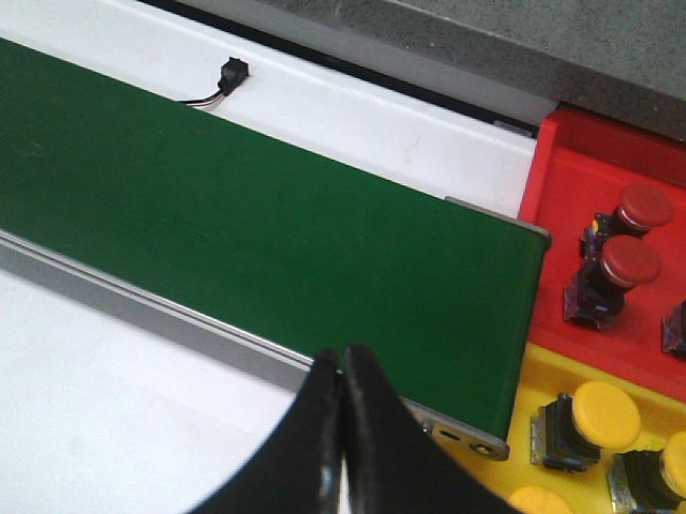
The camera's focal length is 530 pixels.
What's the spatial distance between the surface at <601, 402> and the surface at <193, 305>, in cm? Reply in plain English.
Going straight from the surface at <601, 402> to the surface at <193, 305> covers 24.2 cm.
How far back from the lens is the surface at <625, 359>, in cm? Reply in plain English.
The camera sees the surface at <625, 359> at a depth of 39.8 cm.
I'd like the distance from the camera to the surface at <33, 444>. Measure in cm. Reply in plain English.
Relative to the camera, the surface at <33, 444> sits at a depth of 33.3 cm.
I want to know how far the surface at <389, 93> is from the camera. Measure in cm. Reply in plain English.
The surface at <389, 93> appears at a camera distance of 53.3 cm.
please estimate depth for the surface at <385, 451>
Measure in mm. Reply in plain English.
Looking through the camera, the surface at <385, 451> is about 75 mm away.
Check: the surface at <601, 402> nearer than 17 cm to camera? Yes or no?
No.
